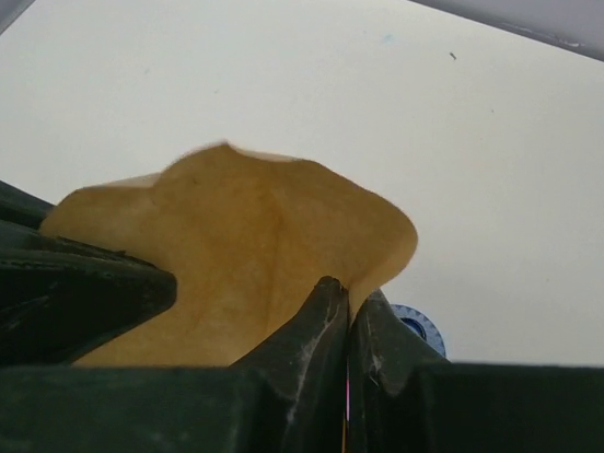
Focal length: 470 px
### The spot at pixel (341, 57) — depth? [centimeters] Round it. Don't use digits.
fifty-eight centimetres

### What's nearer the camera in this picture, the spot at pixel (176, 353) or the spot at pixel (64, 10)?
the spot at pixel (176, 353)

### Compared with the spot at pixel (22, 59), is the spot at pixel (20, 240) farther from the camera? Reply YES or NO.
NO

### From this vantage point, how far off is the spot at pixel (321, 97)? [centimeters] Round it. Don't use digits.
fifty-six centimetres

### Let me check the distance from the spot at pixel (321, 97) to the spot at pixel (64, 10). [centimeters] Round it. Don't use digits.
thirty-six centimetres

